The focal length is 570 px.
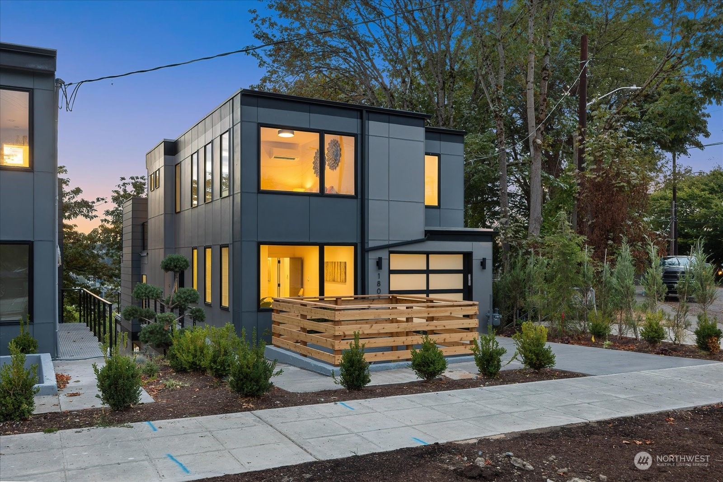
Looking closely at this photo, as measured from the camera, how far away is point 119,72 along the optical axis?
12.9 meters

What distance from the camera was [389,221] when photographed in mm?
14758

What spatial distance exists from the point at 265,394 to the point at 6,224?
6.01 m

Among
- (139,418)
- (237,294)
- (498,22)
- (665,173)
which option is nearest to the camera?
(139,418)

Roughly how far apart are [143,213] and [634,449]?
21.2 m

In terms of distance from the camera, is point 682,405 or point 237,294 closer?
point 682,405

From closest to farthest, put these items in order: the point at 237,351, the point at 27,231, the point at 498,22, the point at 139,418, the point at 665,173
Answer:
the point at 139,418 < the point at 237,351 < the point at 27,231 < the point at 498,22 < the point at 665,173

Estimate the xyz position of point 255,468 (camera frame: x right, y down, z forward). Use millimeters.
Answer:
(-909, 1945, 4898)

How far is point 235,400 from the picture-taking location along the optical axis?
7.34 metres

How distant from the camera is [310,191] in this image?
13.9 metres

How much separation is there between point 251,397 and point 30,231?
579cm

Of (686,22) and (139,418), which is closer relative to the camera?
(139,418)

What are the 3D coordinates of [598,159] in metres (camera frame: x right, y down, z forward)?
(7.51, -2.60, 18.20)

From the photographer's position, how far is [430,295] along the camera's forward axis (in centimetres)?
1548

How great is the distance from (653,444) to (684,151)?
93.3 feet

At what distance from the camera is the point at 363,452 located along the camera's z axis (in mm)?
5371

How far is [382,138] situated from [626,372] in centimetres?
801

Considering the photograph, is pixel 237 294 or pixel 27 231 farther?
pixel 237 294

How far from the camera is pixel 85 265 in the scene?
1193 inches

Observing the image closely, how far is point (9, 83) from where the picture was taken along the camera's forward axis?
10180mm

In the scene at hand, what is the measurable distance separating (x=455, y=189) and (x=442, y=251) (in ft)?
8.99

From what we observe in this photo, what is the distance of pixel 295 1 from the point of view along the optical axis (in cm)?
2411

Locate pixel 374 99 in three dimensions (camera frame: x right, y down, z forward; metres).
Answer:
(0.58, -6.36, 25.80)
